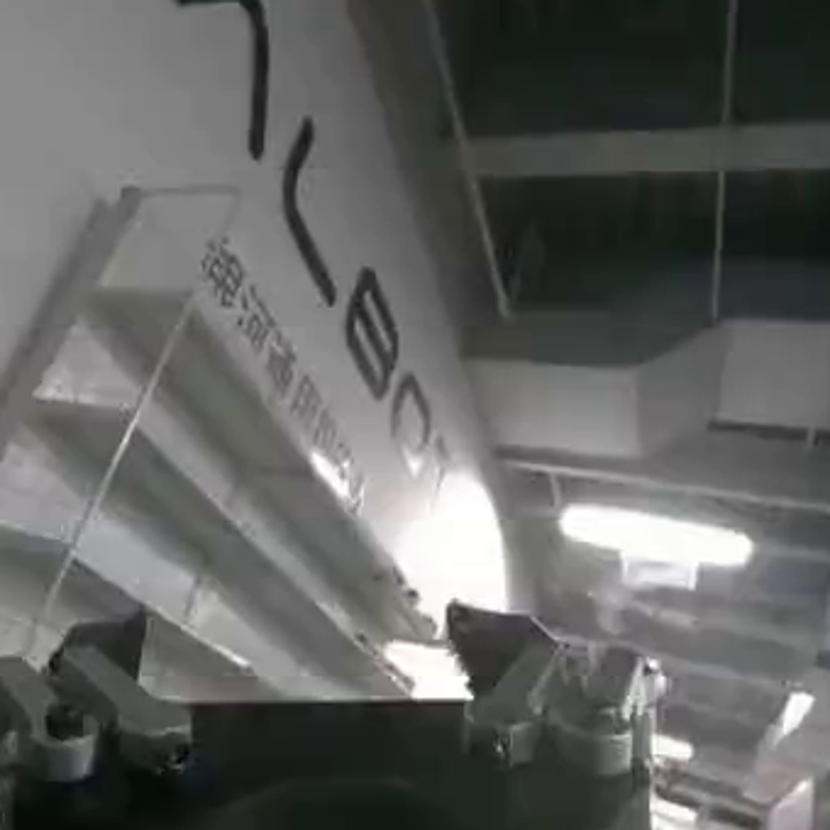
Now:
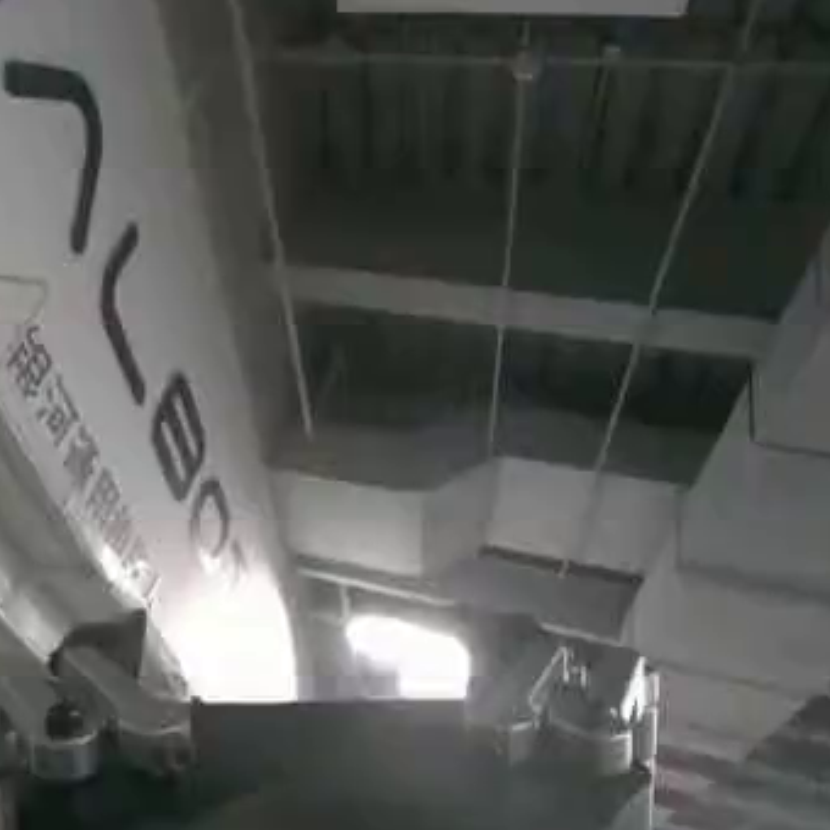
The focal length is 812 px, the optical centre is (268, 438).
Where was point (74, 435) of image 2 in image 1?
[272, 342]
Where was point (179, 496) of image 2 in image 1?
[378, 395]
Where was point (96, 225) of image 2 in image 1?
[272, 125]
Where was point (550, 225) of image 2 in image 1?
[780, 43]
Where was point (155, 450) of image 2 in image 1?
[350, 350]
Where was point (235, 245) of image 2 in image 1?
[414, 127]
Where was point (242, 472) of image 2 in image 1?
[439, 364]
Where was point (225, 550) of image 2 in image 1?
[428, 446]
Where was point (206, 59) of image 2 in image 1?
out of view
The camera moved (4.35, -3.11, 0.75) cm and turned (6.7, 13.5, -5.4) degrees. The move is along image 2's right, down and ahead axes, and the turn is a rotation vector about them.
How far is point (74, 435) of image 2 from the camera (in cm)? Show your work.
In image 1: (272, 342)
Lens distortion: small
Without the rotation = (272, 342) rotated by (-6.7, -13.5, 5.4) degrees = (83, 428)
Disparity in x = 83 - 74 = 9 px, too small to triangulate
Estimated depth ≈ 316.6 cm
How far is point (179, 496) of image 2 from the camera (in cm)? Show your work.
In image 1: (378, 395)
Lens distortion: small
Without the rotation = (378, 395) rotated by (-6.7, -13.5, 5.4) degrees = (185, 492)
Disparity in x = 185 - 179 = 6 px, too small to triangulate
Estimated depth ≈ 436.7 cm
